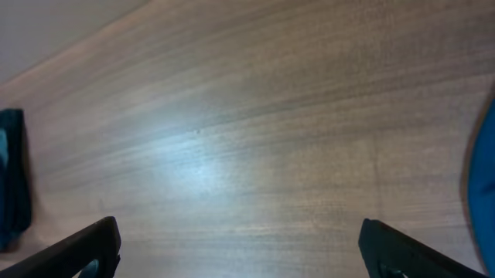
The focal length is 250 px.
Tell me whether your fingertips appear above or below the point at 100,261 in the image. above
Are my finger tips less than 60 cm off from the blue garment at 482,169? yes
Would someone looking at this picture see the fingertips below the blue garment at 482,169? yes
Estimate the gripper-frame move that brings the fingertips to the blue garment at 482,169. 21.9 cm to the right, 5.1 cm down and 12.7 cm forward
